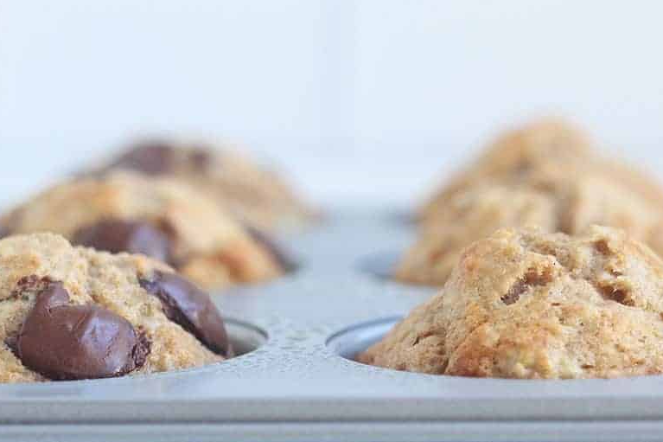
If I'm looking through this camera, how far away is the cracked muffin crust at 561,313? Answer in centimeters. Just the number. 35.9
Tell me the distance between the cracked muffin crust at 561,313 and the chocolate chunk at 78,339. Answer in centimeters. Just the number. 8.0
How much distance lies between the point at 200,398 and the point at 39,262, point to point? Answer in centimeters. Just the number. 6.0
